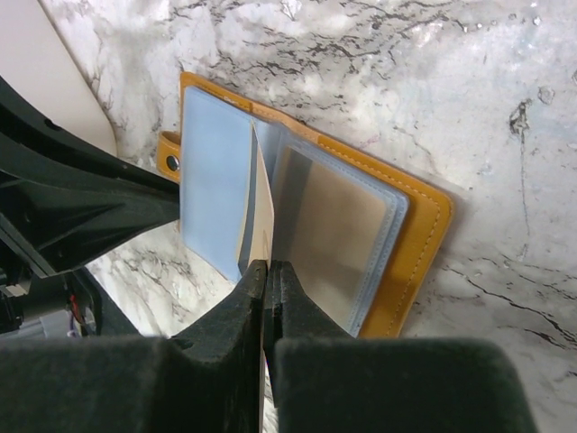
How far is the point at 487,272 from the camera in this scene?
0.12 m

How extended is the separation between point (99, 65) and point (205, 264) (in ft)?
0.62

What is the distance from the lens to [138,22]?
24.9 centimetres

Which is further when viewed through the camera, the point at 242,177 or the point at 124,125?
the point at 124,125

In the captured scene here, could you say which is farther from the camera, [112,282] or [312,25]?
[112,282]

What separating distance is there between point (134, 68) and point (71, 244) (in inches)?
4.99

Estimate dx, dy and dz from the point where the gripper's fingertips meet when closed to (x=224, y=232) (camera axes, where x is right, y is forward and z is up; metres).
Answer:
(-0.027, 0.056, 0.011)

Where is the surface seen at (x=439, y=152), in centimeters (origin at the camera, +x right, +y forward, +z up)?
(4.8, 12.4, 2.0)

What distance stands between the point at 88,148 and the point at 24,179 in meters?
0.04

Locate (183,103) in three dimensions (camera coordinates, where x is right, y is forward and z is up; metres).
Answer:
(-0.054, 0.200, 0.058)

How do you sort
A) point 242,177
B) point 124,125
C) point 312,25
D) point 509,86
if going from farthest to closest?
point 124,125
point 242,177
point 312,25
point 509,86

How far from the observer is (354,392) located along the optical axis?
0.03 metres

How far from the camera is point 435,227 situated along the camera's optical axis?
125 mm

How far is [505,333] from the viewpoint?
120 mm

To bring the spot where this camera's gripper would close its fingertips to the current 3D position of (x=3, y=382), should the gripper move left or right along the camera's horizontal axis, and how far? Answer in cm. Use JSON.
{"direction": "left", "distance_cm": 1.7}

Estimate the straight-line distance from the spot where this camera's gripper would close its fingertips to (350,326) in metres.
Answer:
0.04

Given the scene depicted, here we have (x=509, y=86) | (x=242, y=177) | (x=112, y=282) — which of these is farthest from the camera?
(x=112, y=282)

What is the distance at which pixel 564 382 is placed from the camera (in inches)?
4.34

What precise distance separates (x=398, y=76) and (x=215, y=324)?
98 millimetres

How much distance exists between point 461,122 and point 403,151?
0.070ft

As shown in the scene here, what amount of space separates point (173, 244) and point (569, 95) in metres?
0.24

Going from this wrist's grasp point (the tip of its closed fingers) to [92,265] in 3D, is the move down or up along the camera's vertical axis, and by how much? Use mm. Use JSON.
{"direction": "down", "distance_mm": 36}

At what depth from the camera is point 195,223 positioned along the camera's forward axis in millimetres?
220

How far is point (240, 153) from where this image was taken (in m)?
0.18

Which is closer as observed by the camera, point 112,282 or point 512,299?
point 512,299

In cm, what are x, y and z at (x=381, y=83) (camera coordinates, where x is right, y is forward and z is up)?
(3.2, 13.4, 4.6)

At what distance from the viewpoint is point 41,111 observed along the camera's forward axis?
0.29 meters
